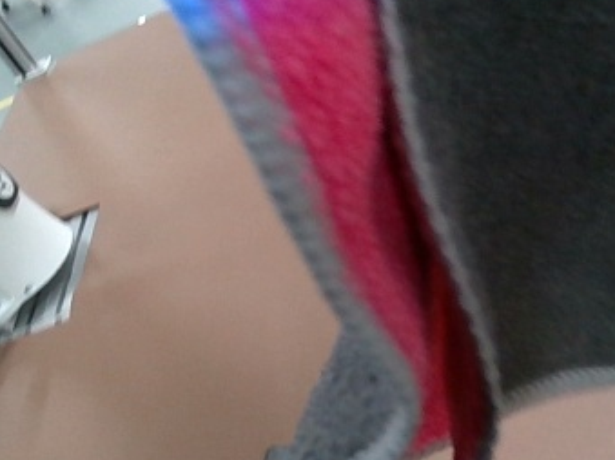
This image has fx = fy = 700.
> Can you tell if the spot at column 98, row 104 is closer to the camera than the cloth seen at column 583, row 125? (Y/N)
N
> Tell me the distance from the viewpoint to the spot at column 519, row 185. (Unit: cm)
About 12.3 centimeters
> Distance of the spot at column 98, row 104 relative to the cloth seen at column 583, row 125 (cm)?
About 108.6 centimeters
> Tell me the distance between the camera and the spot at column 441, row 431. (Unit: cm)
About 12.3 centimeters
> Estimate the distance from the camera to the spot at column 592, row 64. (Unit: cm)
About 11.8 centimeters
